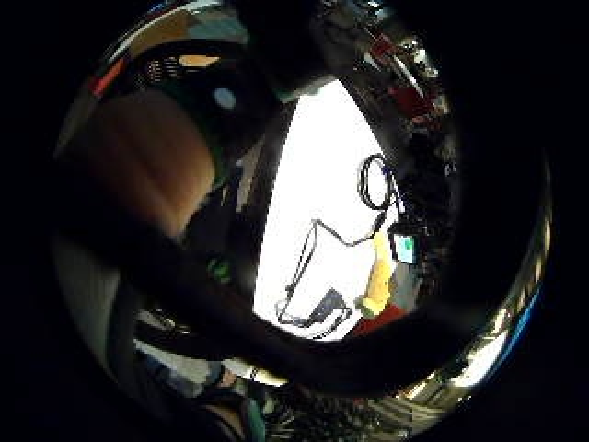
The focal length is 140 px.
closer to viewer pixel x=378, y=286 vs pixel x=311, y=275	pixel x=311, y=275
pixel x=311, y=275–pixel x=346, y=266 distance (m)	0.10
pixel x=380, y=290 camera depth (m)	0.33
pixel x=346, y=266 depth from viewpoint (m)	0.32
